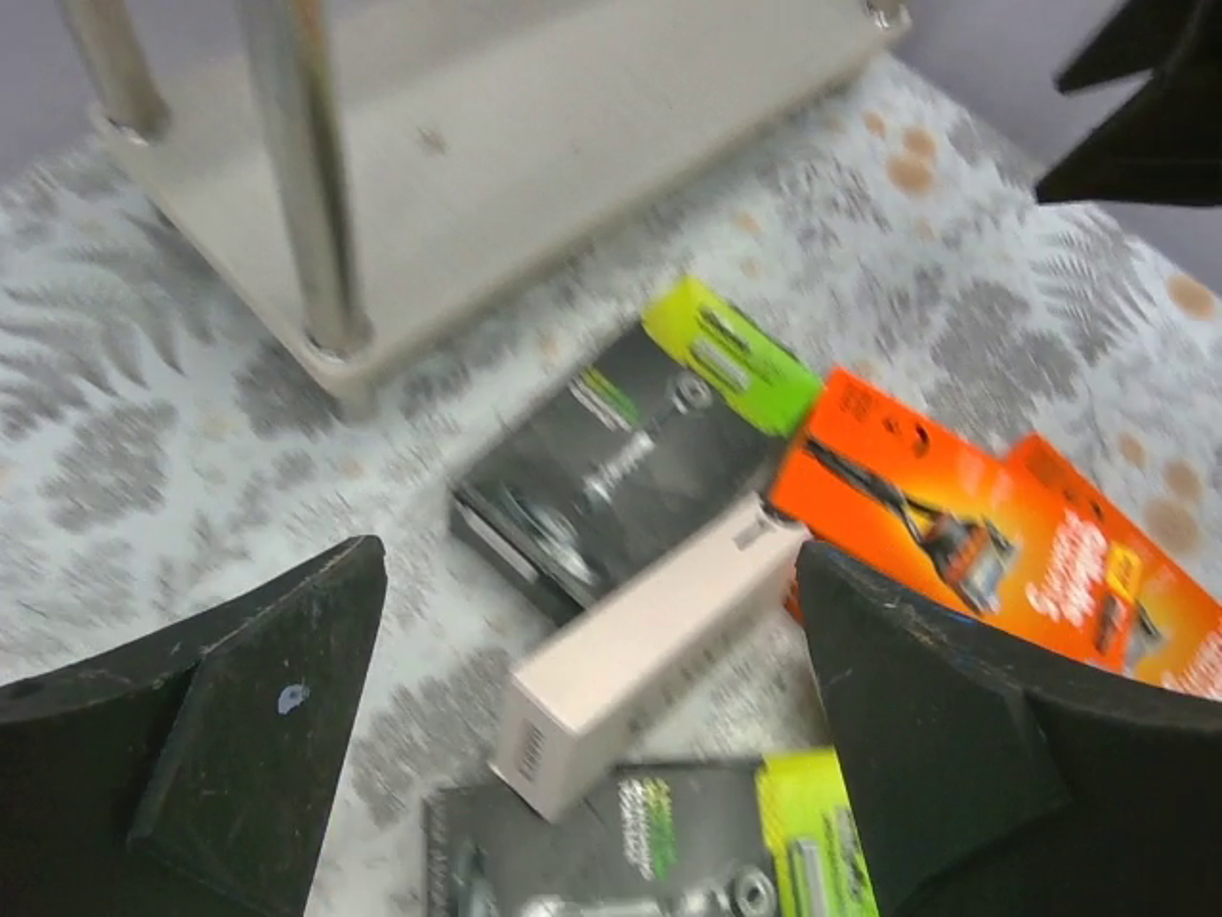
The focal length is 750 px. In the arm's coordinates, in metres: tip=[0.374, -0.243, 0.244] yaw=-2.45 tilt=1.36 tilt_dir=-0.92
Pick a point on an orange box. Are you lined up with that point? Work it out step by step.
Orange box: pixel (884, 486)
Spot straight below the gripper: (519, 679)
Error right in the image ≈ 0.187 m
Error up in the image ≈ 0.114 m
Image right, in the arm's axes = (cos(yaw), sin(yaw)) = (cos(-2.45), sin(-2.45)) = (-0.770, -0.638)
Image up, in the arm's axes = (-sin(yaw), cos(yaw)) = (0.638, -0.770)
Move = error right · image right + error up · image up = 0.187 · (-0.770, -0.638) + 0.114 · (0.638, -0.770) = (-0.071, -0.207) m
New position = tip + move = (0.374, -0.243) + (-0.071, -0.207) = (0.303, -0.450) m
Length of the move = √((-0.071)² + (-0.207)²) = 0.219 m
Lined up (within 0.02 m)? 0.219 ≥ 0.02, so no
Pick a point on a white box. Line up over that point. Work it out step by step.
White box: pixel (583, 696)
Spot straight below the gripper: (519, 679)
Error right in the image ≈ 0.021 m
Error up in the image ≈ -0.006 m
Image right, in the arm's axes = (cos(yaw), sin(yaw)) = (cos(-2.45), sin(-2.45)) = (-0.770, -0.638)
Image up, in the arm's axes = (-sin(yaw), cos(yaw)) = (0.638, -0.770)
Move = error right · image right + error up · image up = 0.021 · (-0.770, -0.638) + (-0.006) · (0.638, -0.770) = (-0.020, -0.009) m
New position = tip + move = (0.374, -0.243) + (-0.020, -0.009) = (0.354, -0.252) m
Length of the move = √((-0.020)² + (-0.009)²) = 0.022 m
Already lined up (within 0.02 m)? 0.022 ≥ 0.02, so no
